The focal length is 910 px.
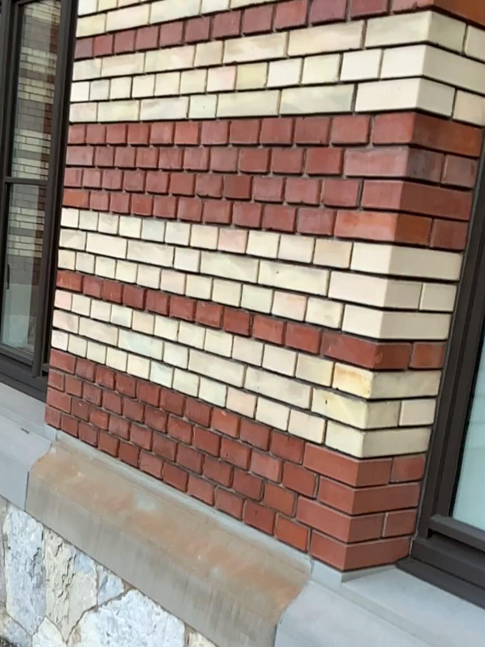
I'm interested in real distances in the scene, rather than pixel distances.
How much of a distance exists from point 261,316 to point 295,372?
0.63 feet

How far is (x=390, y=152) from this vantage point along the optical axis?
2114 millimetres

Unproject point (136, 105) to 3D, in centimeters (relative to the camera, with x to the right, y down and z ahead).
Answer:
(-33, -67, 288)

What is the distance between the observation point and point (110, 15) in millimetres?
3016

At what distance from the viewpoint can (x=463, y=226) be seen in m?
2.12

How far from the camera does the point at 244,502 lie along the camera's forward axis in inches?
95.8

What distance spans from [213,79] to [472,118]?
0.78 meters

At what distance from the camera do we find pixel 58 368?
10.6 feet

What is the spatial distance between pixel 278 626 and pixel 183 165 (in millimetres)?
1318

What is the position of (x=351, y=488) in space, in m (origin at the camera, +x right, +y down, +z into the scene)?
(0.26, 0.39, 2.14)

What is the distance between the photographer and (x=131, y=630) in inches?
106

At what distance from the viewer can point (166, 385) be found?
2.72 metres

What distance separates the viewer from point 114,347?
295 centimetres

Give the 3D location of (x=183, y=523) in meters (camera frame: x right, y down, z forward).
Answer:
(-0.17, 0.57, 2.55)

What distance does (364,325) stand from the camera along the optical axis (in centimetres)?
216
